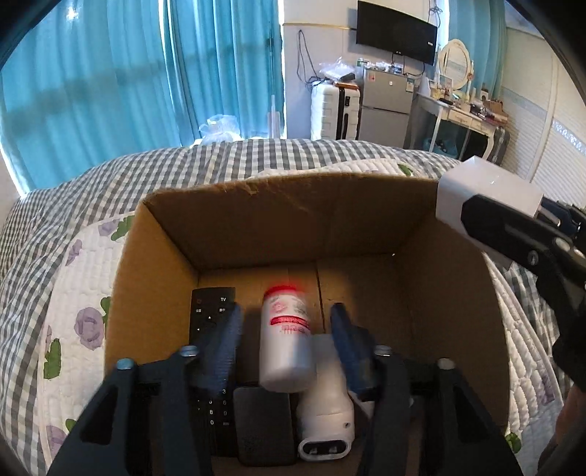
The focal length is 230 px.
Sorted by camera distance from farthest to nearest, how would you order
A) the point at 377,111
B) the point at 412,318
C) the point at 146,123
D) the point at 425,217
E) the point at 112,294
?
the point at 377,111, the point at 146,123, the point at 412,318, the point at 425,217, the point at 112,294

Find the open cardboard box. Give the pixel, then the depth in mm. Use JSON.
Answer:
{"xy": [330, 216], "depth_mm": 159}

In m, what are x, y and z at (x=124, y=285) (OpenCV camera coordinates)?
(-0.085, 0.019, 0.097)

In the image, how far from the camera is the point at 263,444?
10.8cm

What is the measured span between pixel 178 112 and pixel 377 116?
1602 mm

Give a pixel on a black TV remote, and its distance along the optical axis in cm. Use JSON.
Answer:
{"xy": [209, 311], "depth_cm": 17.8}

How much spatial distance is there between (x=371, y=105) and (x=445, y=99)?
0.678m

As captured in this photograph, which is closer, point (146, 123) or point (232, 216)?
point (232, 216)

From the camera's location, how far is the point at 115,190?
281mm

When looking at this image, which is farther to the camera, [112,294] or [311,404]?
[311,404]

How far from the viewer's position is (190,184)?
0.295 m

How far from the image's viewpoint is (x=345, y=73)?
3.641ft

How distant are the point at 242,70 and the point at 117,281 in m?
1.994

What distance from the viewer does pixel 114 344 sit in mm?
80

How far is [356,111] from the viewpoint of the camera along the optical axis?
126.5cm

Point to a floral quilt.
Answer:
[73,293]

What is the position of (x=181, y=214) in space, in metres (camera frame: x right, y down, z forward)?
(-0.068, -0.024, 0.138)

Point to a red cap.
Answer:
(284, 288)

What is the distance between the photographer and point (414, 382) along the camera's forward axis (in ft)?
0.201

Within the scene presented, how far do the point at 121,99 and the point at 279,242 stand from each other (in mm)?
1401

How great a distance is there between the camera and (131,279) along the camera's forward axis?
104 millimetres
